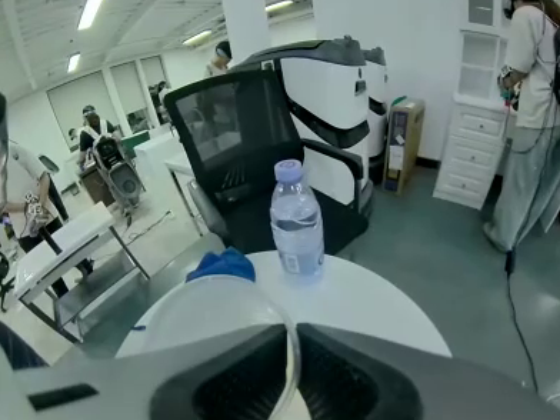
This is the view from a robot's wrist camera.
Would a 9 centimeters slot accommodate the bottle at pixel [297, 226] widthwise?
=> Yes
